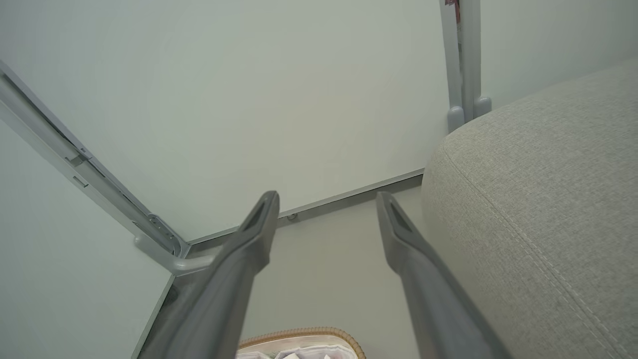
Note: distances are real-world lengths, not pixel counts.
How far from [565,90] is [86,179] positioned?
0.994 metres

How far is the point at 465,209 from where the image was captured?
0.291m

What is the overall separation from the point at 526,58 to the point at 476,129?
0.382 metres

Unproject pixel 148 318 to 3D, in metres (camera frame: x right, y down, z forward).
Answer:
(-0.456, 0.375, 0.637)

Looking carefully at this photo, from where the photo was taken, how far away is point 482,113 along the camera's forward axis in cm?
59.7

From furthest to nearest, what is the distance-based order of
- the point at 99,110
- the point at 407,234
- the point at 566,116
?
the point at 99,110
the point at 566,116
the point at 407,234

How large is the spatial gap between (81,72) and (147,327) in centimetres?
64.6

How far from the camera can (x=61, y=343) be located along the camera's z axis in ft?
1.474

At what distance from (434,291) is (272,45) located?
0.566m

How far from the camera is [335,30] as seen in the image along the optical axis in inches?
19.93

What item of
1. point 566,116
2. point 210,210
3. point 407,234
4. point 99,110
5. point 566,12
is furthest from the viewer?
point 210,210

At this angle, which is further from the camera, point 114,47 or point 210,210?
point 210,210

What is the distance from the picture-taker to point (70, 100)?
563 millimetres

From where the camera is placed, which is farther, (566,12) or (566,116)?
(566,12)

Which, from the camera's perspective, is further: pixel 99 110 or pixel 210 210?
pixel 210 210

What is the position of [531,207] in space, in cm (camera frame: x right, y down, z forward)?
(20.1, 2.7, 22.6)

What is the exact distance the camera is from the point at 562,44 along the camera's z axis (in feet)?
1.703

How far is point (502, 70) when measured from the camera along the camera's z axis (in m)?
0.555

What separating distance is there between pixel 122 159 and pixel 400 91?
2.508 feet

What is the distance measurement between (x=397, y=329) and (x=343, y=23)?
633mm

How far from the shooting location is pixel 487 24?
0.502 meters

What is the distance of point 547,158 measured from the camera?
0.244 meters

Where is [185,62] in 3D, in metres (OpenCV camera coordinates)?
(-0.294, -0.256, 0.528)
